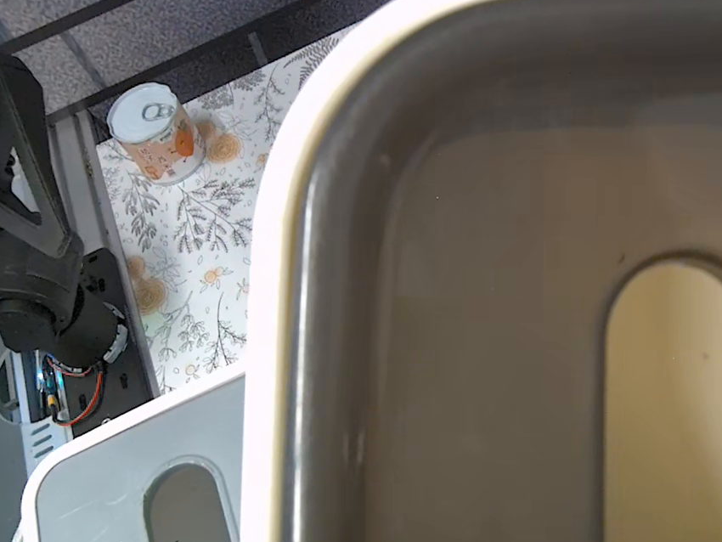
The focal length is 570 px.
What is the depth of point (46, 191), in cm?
26.3
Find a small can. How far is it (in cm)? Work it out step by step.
Location: (149, 125)
Endpoints: (126, 153), (187, 115)
Apparent span = √((187 - 126)² + (153 - 115)²) = 72 px
Real span ≈ 7.0 cm
Distance = focal length · real span / apparent span = 570 · 7.0 / 72 = 55.4 cm
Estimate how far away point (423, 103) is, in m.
0.075
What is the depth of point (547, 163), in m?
0.078
